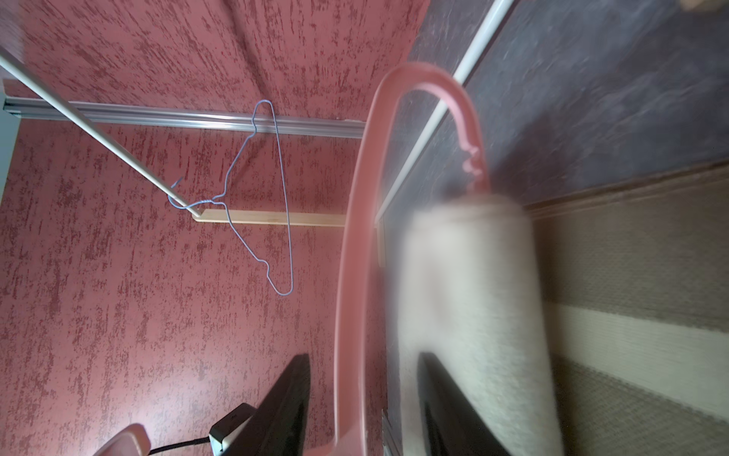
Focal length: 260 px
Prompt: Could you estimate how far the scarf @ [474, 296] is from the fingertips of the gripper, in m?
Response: 0.100 m

